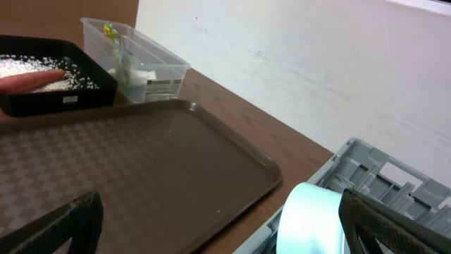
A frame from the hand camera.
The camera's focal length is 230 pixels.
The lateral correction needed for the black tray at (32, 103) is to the left.
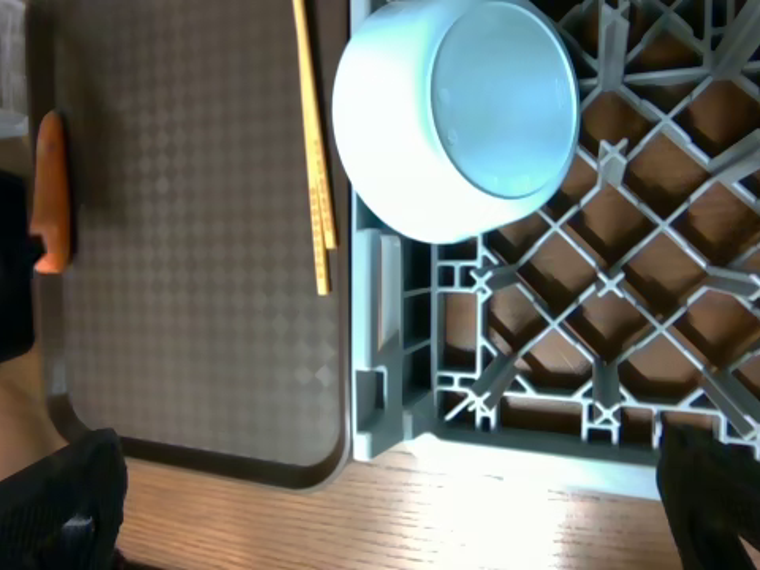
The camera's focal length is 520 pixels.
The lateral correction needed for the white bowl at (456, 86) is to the right.
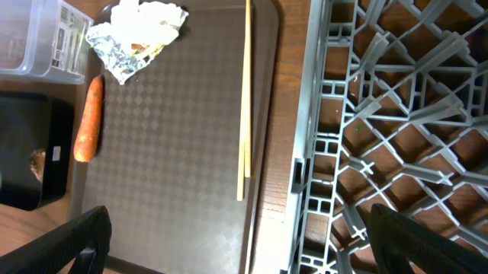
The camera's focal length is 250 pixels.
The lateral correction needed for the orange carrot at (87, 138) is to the left.
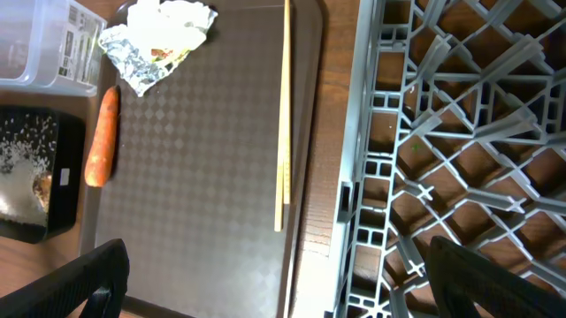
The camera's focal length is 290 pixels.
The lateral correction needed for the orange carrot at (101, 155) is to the left.
